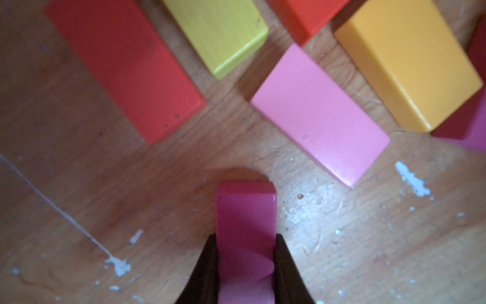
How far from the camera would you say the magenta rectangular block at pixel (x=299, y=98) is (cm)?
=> The camera is 6.7 cm from the magenta rectangular block at pixel (x=299, y=98).
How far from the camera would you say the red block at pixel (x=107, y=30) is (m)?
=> 0.064 m, roughly.
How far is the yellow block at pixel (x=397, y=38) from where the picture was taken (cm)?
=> Around 6.6 cm.
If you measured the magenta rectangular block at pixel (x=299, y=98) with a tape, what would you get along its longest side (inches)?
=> 2.2 in end to end.
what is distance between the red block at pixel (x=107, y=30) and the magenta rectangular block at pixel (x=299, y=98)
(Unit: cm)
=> It's about 7.7 cm.
